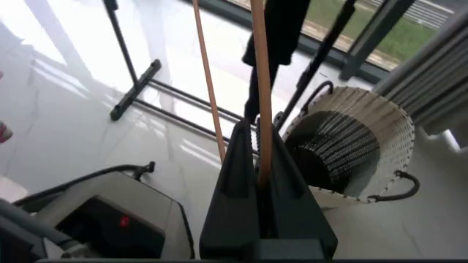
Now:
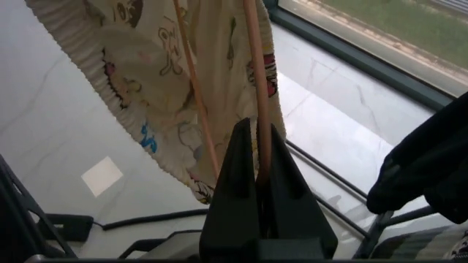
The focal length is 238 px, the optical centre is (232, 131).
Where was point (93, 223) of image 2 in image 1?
out of view
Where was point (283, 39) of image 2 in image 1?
out of view
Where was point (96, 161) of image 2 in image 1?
out of view
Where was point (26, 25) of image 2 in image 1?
out of view
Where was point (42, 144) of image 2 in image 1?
out of view
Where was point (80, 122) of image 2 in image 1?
out of view
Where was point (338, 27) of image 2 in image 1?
out of view
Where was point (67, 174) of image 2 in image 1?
out of view
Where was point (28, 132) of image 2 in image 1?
out of view
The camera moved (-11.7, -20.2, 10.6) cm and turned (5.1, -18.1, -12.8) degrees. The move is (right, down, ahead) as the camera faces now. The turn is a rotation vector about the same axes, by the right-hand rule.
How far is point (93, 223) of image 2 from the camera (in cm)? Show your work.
In image 1: out of view, so can't triangulate
Estimated depth ≈ 90.0 cm
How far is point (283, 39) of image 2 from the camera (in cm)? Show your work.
In image 1: out of view, so can't triangulate
Estimated depth ≈ 122.0 cm
